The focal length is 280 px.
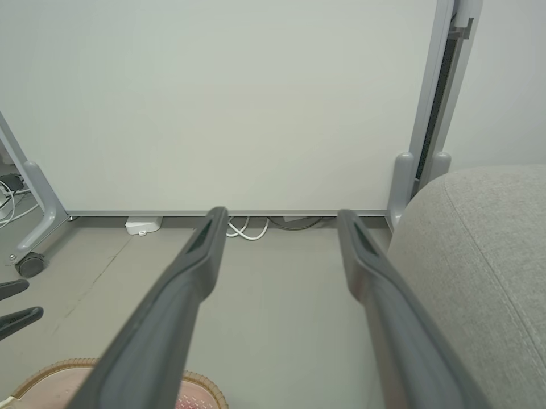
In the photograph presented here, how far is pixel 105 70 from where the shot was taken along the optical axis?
57.4 centimetres

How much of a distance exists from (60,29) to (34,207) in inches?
28.76

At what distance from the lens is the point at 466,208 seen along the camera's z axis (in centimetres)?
29.1

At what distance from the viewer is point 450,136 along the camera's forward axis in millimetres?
577

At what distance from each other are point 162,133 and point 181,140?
0.145ft

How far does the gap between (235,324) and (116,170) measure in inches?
19.21

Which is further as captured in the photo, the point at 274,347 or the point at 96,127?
the point at 96,127

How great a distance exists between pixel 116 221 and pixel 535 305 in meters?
0.988

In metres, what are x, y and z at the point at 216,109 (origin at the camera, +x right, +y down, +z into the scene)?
(-0.122, -0.204, 0.599)

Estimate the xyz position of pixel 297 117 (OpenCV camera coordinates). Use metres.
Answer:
(0.051, -0.186, 0.590)

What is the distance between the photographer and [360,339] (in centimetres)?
52.2

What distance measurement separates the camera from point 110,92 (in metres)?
0.603

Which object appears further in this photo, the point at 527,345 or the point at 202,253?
the point at 527,345

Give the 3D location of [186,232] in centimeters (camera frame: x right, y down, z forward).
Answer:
(-25.2, 8.2, 82.1)

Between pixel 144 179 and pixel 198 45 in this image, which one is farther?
pixel 144 179

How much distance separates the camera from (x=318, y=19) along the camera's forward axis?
482 mm

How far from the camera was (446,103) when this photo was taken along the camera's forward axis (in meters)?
0.538

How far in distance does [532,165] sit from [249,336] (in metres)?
0.537

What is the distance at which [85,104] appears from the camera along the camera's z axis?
0.623 metres

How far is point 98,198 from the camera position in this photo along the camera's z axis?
2.576ft

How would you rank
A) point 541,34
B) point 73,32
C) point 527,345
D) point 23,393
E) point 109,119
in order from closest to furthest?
point 527,345
point 23,393
point 541,34
point 73,32
point 109,119

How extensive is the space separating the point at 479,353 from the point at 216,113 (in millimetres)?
582

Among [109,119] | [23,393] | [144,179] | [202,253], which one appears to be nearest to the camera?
[202,253]
